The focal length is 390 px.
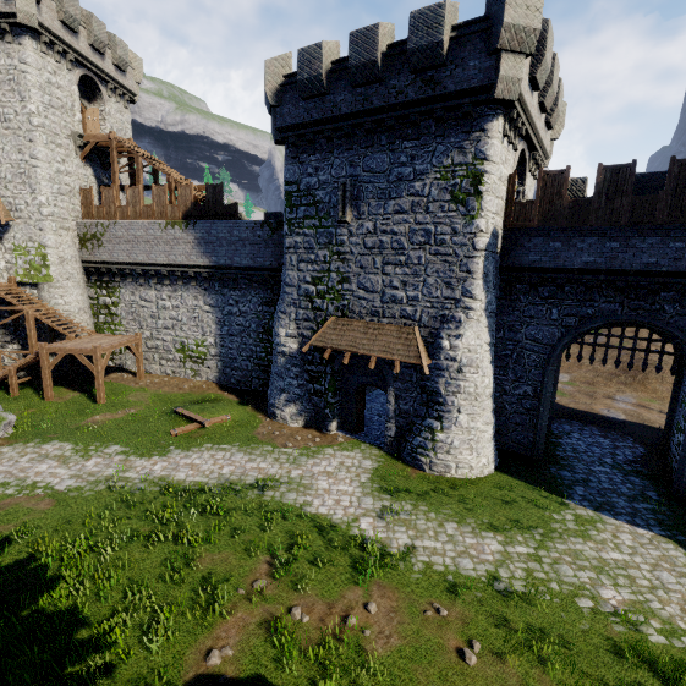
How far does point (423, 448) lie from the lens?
16.1 m

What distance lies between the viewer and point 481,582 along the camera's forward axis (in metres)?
10.5

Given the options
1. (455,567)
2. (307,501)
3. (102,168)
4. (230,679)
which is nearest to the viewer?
(230,679)

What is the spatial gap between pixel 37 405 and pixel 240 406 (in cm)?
1074

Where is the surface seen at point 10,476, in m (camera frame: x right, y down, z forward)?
(-12.55, 5.03, 14.74)

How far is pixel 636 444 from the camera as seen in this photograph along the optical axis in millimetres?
19673

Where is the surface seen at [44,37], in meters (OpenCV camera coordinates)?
(-17.00, -17.42, 22.30)

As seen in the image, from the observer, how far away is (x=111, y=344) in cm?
2201

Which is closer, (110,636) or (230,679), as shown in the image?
(230,679)

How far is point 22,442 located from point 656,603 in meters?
23.5

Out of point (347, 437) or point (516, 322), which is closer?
point (516, 322)

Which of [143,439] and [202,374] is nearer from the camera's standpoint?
[143,439]

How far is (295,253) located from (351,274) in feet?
11.2

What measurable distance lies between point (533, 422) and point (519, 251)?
299 inches

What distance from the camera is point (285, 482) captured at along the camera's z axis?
15.0 m

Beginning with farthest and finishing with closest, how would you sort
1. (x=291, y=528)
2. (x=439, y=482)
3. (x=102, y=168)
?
(x=102, y=168) → (x=439, y=482) → (x=291, y=528)

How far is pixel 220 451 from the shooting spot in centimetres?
1720

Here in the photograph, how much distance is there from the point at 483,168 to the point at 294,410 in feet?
45.3

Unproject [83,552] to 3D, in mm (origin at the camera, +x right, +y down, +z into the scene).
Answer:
(-7144, 5763, 10759)

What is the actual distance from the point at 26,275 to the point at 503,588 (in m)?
29.6

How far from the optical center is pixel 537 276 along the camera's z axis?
53.3 feet

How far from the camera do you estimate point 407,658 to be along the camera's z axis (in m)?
8.41

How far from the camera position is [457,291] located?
15261 mm
